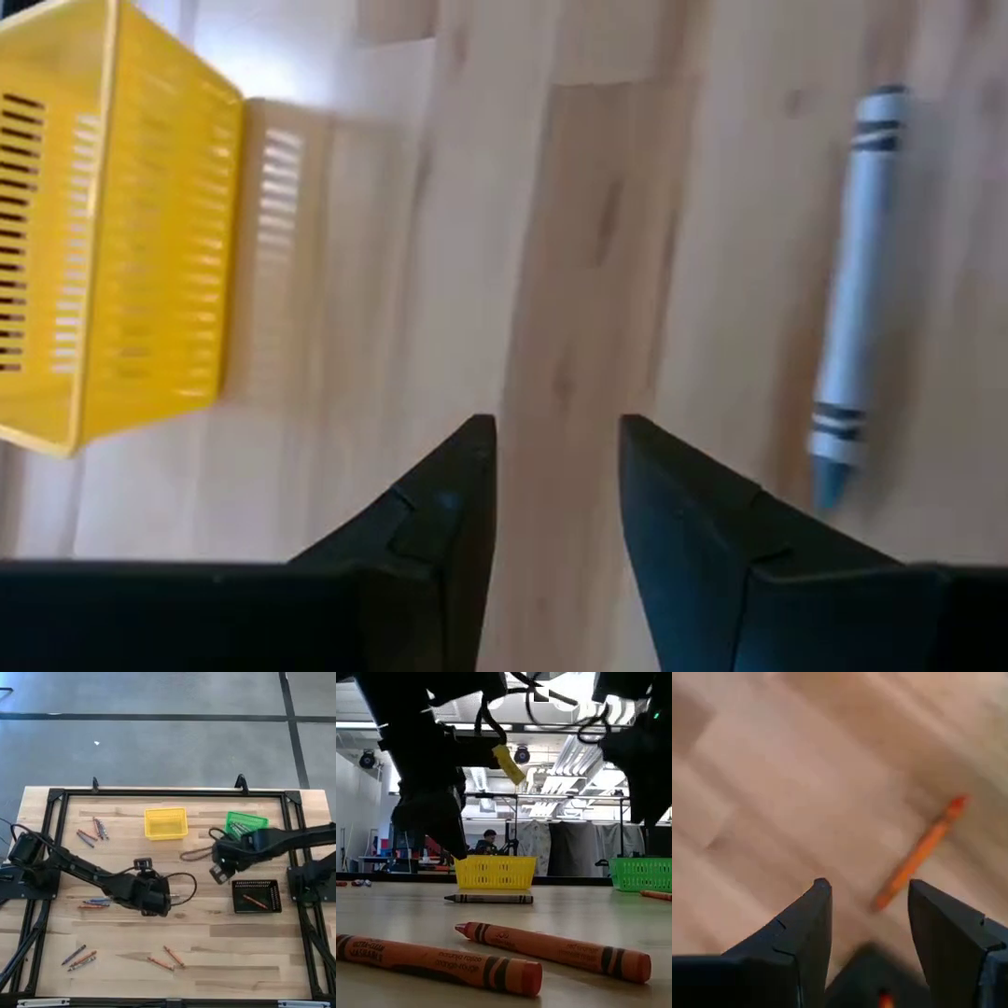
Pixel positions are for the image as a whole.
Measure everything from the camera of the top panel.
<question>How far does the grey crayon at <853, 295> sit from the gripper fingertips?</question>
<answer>2.8 in</answer>
